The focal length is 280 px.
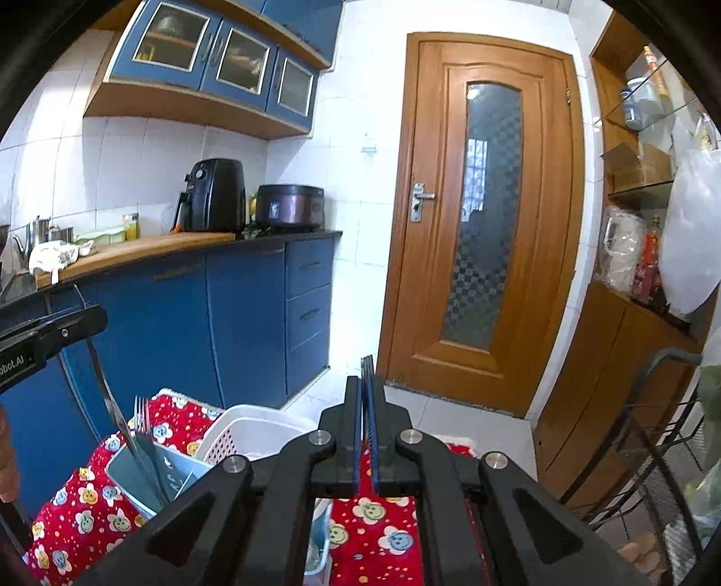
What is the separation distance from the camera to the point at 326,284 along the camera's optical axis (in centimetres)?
138.4

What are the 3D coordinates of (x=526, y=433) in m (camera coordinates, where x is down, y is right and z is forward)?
(0.606, 0.829, 1.115)

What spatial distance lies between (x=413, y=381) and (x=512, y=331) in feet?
1.882

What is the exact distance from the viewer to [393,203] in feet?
3.962

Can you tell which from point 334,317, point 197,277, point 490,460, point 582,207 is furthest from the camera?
point 334,317

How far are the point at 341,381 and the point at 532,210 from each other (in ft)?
4.260

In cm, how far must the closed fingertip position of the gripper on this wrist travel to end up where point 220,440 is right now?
26.2

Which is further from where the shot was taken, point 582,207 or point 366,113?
point 366,113

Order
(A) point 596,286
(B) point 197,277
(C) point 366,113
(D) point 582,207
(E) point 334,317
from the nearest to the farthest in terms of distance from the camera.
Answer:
(B) point 197,277
(A) point 596,286
(D) point 582,207
(C) point 366,113
(E) point 334,317

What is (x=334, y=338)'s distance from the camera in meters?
1.547

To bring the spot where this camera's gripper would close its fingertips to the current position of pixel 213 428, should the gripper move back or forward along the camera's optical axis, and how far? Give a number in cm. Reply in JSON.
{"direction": "forward", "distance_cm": 14.8}

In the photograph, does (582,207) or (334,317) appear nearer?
(582,207)

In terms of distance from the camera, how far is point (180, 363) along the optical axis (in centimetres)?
65.4

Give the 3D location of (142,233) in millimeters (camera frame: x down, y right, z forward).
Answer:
(-318, -875, 815)

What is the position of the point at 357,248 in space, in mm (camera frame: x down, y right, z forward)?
(-321, -20, 1340)

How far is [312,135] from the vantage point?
1.238 meters

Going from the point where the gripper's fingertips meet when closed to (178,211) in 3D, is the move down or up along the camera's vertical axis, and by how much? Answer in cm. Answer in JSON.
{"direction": "up", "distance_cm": 39.5}

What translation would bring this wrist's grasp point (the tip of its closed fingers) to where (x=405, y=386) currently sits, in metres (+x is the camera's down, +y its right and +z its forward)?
(0.364, 0.237, 1.327)

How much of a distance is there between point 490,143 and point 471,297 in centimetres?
72.1

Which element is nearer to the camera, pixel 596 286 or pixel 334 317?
pixel 596 286

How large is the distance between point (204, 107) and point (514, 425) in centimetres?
201.0

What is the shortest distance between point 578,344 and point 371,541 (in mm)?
1057

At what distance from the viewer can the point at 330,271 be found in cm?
138.7

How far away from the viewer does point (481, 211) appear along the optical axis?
42.07 inches

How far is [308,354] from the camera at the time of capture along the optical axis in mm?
1367

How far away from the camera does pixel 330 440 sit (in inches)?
2.97

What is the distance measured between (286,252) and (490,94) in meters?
1.169
